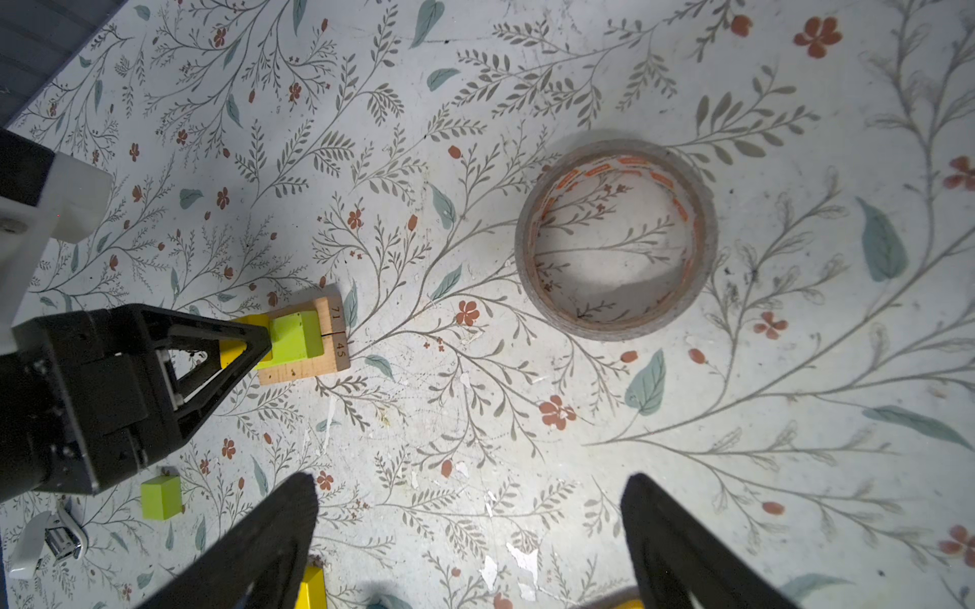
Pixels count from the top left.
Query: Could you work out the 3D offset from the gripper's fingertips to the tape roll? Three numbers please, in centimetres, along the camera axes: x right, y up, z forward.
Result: (8.4, 10.7, 8.9)
